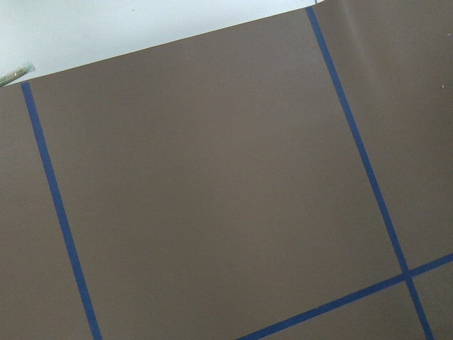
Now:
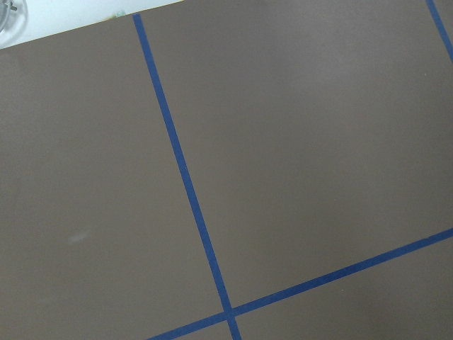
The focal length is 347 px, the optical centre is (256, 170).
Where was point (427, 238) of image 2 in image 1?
[318, 306]
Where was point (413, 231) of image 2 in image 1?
[304, 300]
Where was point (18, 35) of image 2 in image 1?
out of view
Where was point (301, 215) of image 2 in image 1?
[191, 287]
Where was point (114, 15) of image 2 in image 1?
[19, 70]
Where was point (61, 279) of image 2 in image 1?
out of view
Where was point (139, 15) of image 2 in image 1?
[27, 83]
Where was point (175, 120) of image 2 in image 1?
[63, 192]
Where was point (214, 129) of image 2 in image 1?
[103, 202]
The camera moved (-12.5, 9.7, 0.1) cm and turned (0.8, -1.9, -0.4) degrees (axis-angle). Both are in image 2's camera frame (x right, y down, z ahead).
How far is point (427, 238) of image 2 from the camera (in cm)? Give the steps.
In image 1: (318, 306)
Lens distortion: small
With the camera's turn undone = (318, 306) rotated by (-0.8, 1.9, 0.4) degrees = (329, 313)
Parallax in x = 329 - 427 = -98 px
Pixels from centre = 329 - 256 = 73 px
Depth = (focal length · move right - pixels from centre · move ahead) / parallax = (347 · (-12.5) - 73 · 0.1) / (-98) = (-4337.5 - 7.3) / (-98) = -4344.8 / (-98) = 44.3 cm
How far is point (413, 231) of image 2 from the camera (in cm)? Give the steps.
In image 1: (304, 300)
Lens distortion: small
With the camera's turn undone = (304, 300) rotated by (-0.8, 1.9, 0.4) degrees = (315, 307)
Parallax in x = 315 - 413 = -98 px
Pixels from centre = 315 - 256 = 59 px
Depth = (focal length · move right - pixels from centre · move ahead) / parallax = (347 · (-12.5) - 59 · 0.1) / (-98) = (-4337.5 - 5.9) / (-98) = -4343.4 / (-98) = 44.3 cm
